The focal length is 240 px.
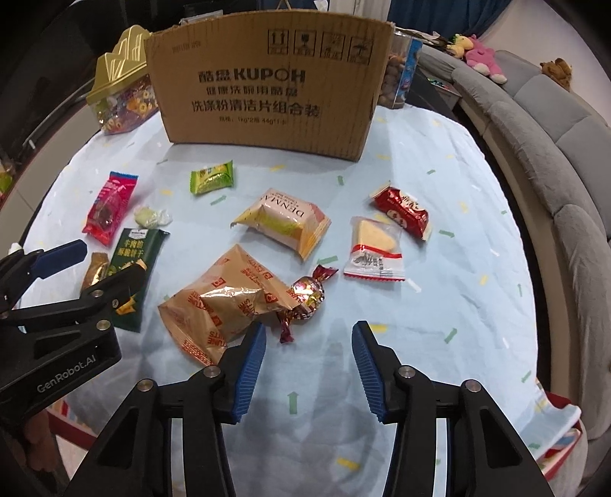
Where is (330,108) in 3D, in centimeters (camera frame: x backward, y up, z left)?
(-17.4, 13.6, -1.9)

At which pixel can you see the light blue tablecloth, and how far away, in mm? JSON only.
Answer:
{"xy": [439, 161], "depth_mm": 248}

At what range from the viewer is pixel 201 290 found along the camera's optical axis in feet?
0.371

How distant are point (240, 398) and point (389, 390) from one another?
49mm

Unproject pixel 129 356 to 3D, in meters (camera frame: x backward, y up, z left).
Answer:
(-0.124, -0.067, 0.130)

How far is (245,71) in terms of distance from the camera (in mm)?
147

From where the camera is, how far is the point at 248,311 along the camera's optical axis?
0.390 ft

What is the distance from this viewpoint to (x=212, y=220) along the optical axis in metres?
0.182

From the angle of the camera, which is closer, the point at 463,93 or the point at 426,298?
the point at 426,298

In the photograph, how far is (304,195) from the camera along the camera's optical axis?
20.0 centimetres

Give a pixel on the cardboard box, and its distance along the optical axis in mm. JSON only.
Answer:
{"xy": [267, 88], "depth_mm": 163}

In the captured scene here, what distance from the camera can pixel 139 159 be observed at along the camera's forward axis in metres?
0.221

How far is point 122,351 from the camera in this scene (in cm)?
12.5

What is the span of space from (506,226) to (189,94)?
37.6 centimetres

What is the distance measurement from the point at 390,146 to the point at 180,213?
0.798ft

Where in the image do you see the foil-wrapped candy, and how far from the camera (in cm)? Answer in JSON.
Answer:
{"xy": [307, 294], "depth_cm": 14.1}

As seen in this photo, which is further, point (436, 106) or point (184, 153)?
point (436, 106)

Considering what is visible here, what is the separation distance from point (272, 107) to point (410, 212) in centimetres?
15.5

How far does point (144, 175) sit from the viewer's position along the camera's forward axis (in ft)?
0.678

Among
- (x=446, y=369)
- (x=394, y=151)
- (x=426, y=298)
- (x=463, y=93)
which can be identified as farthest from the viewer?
(x=463, y=93)
